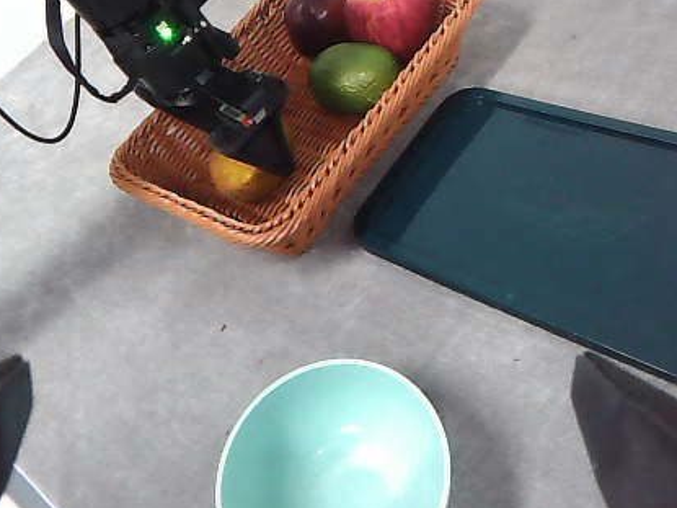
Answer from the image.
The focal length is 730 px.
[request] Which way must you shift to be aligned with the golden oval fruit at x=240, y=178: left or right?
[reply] left
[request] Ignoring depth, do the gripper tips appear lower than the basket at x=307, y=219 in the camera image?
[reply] yes
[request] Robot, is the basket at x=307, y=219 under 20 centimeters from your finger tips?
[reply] no
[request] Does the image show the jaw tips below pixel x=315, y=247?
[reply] yes
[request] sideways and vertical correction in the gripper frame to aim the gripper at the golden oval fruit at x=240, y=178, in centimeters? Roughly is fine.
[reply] left 4 centimeters and down 11 centimeters
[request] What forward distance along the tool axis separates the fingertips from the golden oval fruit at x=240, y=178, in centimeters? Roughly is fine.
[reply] 40 centimeters
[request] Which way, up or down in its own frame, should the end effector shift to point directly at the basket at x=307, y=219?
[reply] down
